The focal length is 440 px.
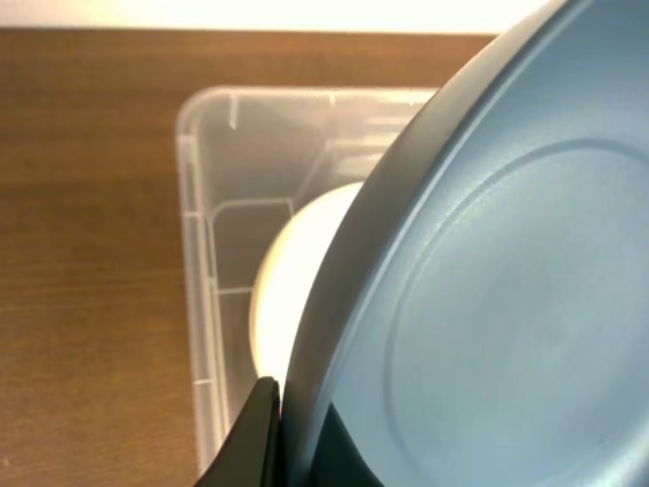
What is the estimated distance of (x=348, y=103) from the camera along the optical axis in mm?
265

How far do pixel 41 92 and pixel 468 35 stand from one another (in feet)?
1.428

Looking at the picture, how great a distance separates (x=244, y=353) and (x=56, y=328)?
0.452ft

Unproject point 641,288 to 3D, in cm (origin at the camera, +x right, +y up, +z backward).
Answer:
(10.3, -1.5, -14.9)

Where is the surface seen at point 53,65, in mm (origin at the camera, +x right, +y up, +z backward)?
(-236, 155, -364)

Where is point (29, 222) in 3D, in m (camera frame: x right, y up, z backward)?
(-0.227, 0.016, -0.320)

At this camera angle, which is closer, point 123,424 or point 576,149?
point 576,149

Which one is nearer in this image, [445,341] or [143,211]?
[445,341]

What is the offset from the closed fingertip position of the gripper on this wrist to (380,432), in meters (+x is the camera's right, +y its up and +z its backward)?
(0.023, -0.017, -0.025)

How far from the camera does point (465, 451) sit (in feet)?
0.455

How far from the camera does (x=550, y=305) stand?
0.445 ft

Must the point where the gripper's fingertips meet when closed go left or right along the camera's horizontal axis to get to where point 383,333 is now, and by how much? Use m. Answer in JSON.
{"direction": "right", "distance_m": 0.022}

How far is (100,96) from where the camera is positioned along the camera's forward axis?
36.6 cm

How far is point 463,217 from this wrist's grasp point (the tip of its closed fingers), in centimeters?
6.1

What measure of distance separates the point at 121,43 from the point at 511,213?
1.301 ft

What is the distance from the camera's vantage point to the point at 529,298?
5.18 inches

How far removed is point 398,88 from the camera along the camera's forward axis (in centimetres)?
45.2

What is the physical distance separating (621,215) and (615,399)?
7.1cm

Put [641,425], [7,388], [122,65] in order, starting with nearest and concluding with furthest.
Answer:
[641,425], [7,388], [122,65]

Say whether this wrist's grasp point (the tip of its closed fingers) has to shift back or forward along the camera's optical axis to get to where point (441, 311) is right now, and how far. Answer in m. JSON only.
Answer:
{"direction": "forward", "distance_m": 0.026}

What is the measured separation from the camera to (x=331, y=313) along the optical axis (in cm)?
7.6

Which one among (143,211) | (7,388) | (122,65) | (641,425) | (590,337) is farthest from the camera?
(122,65)

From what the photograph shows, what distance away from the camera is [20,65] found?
0.356 metres

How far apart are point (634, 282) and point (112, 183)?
0.343 m

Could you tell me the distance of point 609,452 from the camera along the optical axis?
170 millimetres

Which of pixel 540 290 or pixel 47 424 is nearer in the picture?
pixel 540 290
